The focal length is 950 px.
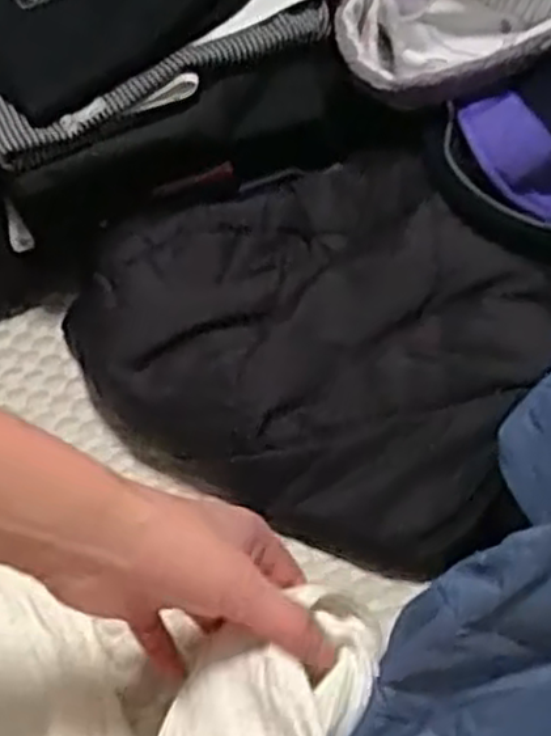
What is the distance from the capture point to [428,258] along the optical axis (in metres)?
0.56

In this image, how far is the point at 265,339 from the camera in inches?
22.17

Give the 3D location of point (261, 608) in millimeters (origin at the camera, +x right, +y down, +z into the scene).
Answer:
(-5, 99, 397)

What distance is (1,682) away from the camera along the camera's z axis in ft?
1.62

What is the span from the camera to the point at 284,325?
565 millimetres

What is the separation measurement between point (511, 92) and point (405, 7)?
10.0 centimetres

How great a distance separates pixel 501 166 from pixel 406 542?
221mm

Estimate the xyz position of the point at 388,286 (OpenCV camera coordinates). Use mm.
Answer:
(68, -50, 562)

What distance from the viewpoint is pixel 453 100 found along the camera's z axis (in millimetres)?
588

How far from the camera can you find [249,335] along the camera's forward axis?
566 millimetres

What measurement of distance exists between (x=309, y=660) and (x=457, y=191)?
0.970ft

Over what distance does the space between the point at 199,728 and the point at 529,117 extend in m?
0.37

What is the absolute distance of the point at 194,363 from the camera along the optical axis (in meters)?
0.56

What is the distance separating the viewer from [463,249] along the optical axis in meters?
0.55

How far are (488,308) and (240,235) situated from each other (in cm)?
17.4

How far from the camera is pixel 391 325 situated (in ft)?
1.80

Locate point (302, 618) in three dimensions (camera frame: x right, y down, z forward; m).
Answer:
(0.012, 0.105, 0.404)
